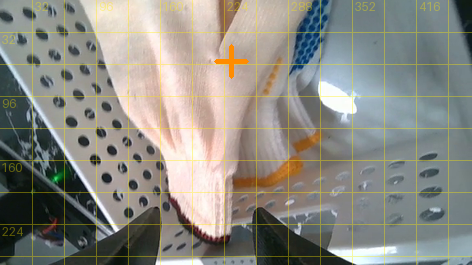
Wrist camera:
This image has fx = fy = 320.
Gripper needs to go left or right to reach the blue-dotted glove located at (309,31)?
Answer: Right.
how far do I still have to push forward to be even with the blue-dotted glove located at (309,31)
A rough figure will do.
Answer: 8cm.
